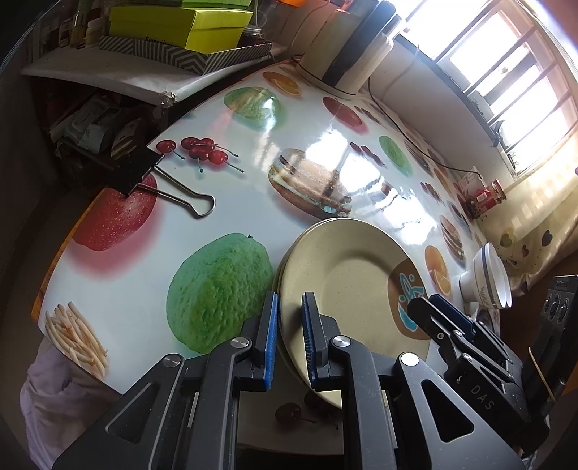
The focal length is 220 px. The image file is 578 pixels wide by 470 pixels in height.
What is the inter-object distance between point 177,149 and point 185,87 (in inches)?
5.12

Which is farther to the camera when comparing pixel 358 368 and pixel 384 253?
pixel 384 253

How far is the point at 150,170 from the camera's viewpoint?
152 millimetres

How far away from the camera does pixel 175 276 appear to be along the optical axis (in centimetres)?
13.3

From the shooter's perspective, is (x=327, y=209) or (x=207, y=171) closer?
(x=207, y=171)

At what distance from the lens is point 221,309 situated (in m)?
0.137

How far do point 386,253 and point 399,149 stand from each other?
317mm

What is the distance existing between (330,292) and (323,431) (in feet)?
0.371

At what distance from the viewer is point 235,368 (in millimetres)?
68

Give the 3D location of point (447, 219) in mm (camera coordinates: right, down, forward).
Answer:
(318, -45, 356)

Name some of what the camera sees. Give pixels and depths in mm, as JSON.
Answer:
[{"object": "top plate", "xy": [347, 275], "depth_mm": 161}, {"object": "binder clip", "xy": [170, 188], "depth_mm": 155}]

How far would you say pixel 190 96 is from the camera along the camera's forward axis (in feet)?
0.794

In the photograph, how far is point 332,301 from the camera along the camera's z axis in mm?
147

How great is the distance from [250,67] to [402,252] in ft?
1.423

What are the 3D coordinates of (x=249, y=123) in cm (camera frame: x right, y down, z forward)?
(-4.3, -13.4, 22.3)

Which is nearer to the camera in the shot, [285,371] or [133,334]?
[133,334]

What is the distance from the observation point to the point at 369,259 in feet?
0.576

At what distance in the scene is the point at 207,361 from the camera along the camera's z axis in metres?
0.066
